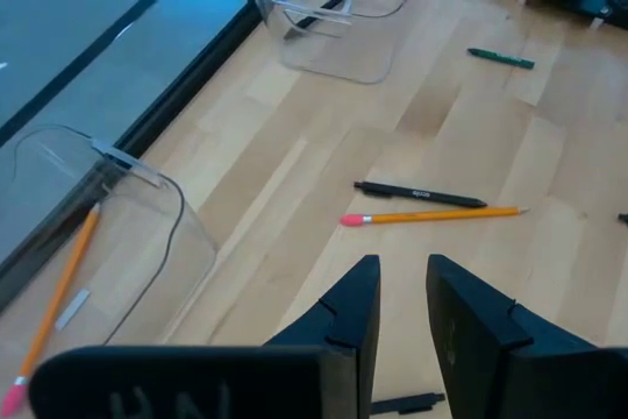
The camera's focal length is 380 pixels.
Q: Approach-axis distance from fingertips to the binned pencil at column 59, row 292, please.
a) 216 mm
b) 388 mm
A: a
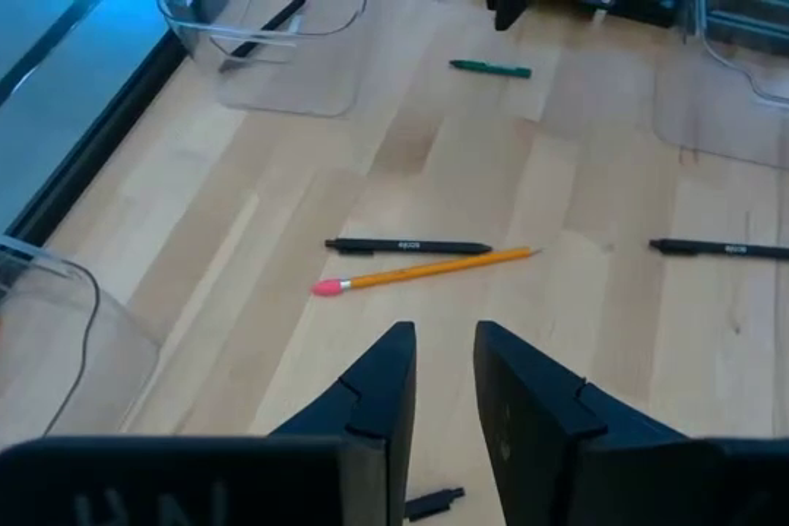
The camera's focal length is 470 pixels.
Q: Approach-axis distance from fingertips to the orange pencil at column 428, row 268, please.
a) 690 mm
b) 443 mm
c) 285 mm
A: c
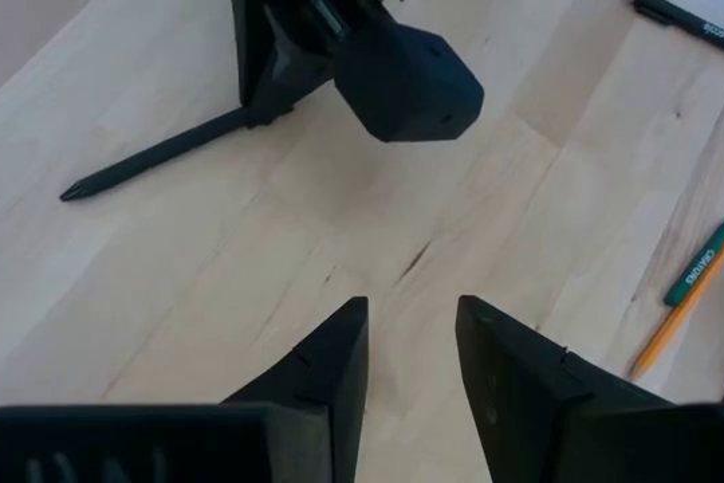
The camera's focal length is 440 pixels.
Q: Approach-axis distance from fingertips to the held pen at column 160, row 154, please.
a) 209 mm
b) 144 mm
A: b
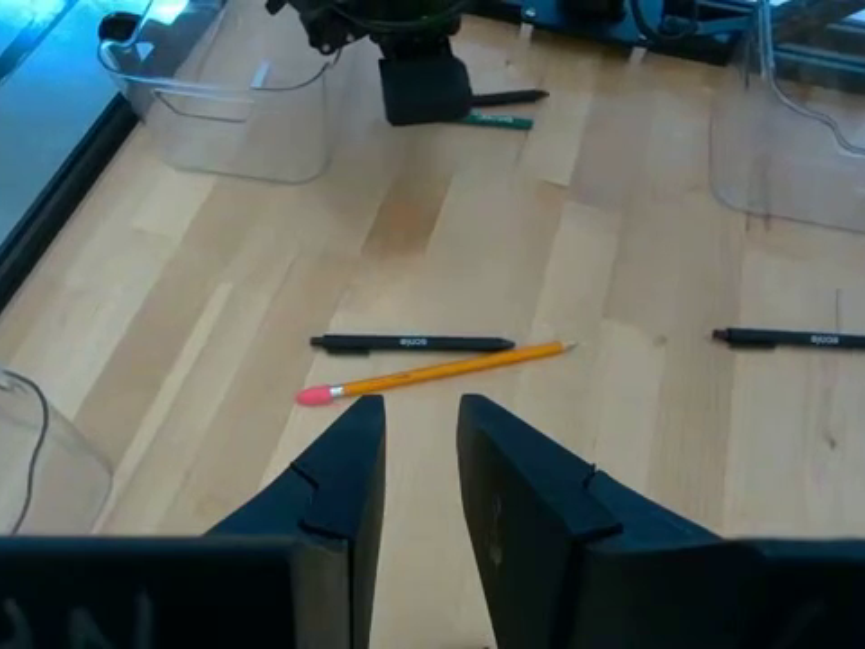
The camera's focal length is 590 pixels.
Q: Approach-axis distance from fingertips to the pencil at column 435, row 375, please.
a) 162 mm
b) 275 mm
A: b
